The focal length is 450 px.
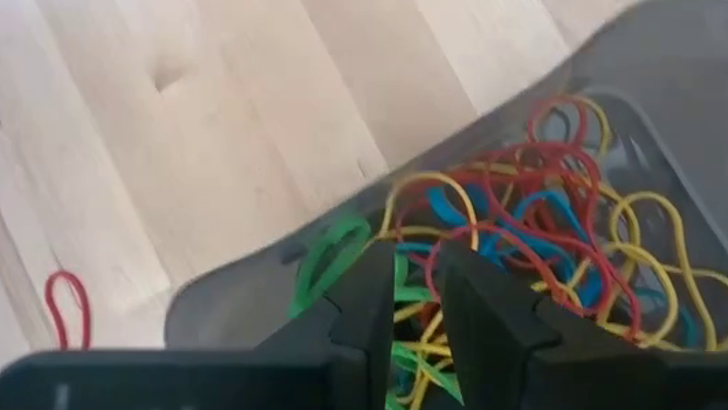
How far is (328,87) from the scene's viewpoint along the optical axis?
214 mm

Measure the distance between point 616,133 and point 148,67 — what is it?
23.4cm

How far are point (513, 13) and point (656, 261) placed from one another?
115 millimetres

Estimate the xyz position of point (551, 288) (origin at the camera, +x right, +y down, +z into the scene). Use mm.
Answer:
(68, 30, 160)

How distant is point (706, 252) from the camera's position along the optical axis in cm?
17.2

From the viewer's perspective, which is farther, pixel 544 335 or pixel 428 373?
pixel 428 373

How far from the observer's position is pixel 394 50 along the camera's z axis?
20.3 cm

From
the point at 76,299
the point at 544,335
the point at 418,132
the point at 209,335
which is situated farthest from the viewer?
the point at 76,299

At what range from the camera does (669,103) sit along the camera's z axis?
173 millimetres

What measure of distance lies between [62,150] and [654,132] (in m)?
0.309

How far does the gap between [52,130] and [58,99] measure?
0.063ft

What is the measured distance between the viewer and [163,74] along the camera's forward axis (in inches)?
9.45

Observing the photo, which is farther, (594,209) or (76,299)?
(76,299)

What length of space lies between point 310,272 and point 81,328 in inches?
6.53

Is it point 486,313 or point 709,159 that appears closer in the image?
point 486,313

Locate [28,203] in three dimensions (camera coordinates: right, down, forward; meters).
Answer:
(-0.207, -0.001, 0.277)

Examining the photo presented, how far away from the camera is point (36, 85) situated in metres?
0.267

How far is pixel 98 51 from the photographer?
251 mm

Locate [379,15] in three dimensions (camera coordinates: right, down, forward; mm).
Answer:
(7, -88, 204)

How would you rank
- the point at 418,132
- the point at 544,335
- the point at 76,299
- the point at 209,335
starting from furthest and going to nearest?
1. the point at 76,299
2. the point at 418,132
3. the point at 209,335
4. the point at 544,335

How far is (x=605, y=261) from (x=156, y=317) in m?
0.230

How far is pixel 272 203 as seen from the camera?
22.8 centimetres

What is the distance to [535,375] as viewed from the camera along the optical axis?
2.42 inches
